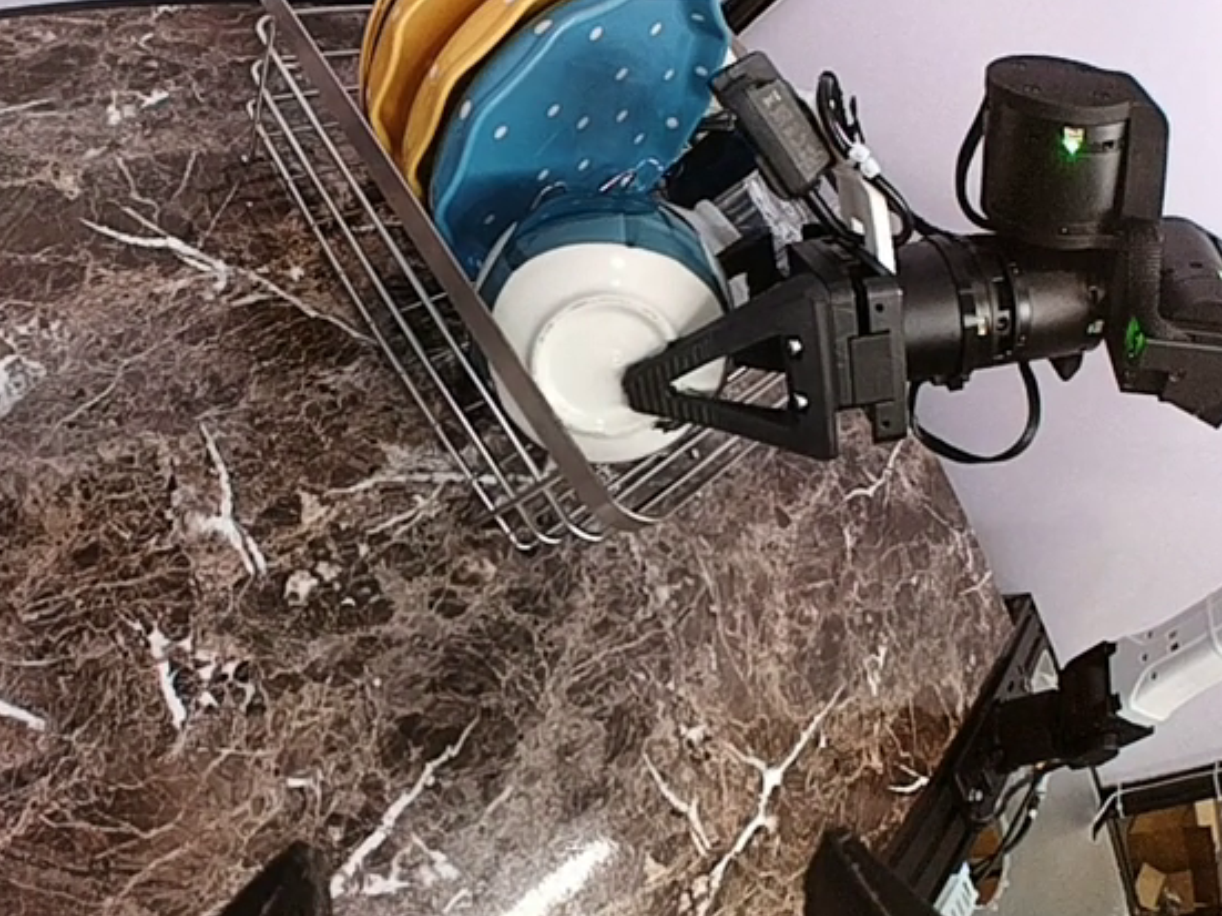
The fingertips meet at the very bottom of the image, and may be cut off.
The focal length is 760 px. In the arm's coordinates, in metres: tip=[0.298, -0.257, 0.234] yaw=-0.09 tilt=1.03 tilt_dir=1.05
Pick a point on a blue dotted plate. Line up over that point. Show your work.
Blue dotted plate: at (595, 96)
Where the gripper would land: (245, 835)
Error right in the picture ~ 0.083 m
Error up in the picture ~ 0.334 m
Picture right, in the arm's axes = (cos(yaw), sin(yaw)) = (cos(-0.09), sin(-0.09)) = (0.996, -0.090)
Picture up, in the arm's axes = (-sin(yaw), cos(yaw)) = (0.090, 0.996)
Move = error right * picture right + error up * picture up = 0.083 * (0.996, -0.090) + 0.334 * (0.090, 0.996) = (0.113, 0.325) m
Target = tip + move = (0.298, -0.257) + (0.113, 0.325) = (0.411, 0.068) m
Distance to move = sqrt(0.113**2 + 0.325**2) = 0.344 m
Lined up before moving (within 0.02 m)? 0.344 >= 0.02, so no
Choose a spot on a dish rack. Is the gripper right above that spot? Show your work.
Dish rack: at (398, 271)
Where the gripper would land: (245, 835)
Error right in the picture ~ 0.039 m
Error up in the picture ~ 0.288 m
Picture right, in the arm's axes = (cos(yaw), sin(yaw)) = (cos(-0.09), sin(-0.09)) = (0.996, -0.090)
Picture up, in the arm's axes = (-sin(yaw), cos(yaw)) = (0.090, 0.996)
Move = error right * picture right + error up * picture up = 0.039 * (0.996, -0.090) + 0.288 * (0.090, 0.996) = (0.065, 0.283) m
Target = tip + move = (0.298, -0.257) + (0.065, 0.283) = (0.363, 0.026) m
Distance to move = sqrt(0.065**2 + 0.283**2) = 0.290 m
Lined up (within 0.02 m)? 0.290 >= 0.02, so no
